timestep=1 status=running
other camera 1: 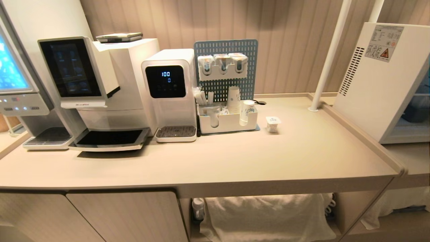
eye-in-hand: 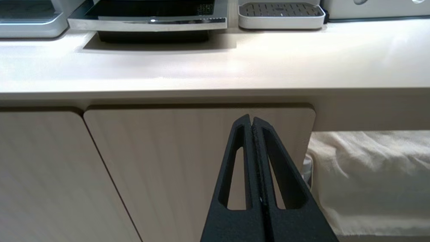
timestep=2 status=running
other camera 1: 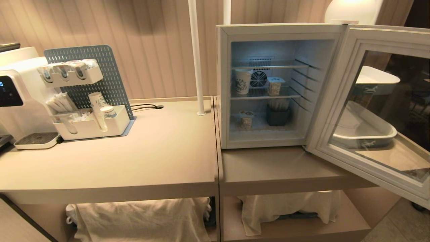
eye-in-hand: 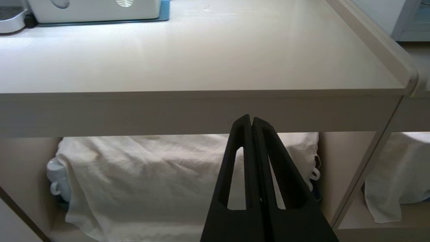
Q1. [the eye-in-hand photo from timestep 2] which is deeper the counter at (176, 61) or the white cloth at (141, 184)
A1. the white cloth

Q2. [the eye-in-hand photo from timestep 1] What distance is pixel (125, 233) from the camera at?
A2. 76.2 cm

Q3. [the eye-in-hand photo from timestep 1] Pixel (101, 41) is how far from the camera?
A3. 59.4 cm

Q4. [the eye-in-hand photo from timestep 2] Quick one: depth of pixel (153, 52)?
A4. 55.6 cm

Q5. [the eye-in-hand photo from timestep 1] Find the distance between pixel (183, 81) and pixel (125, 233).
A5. 51.2 cm

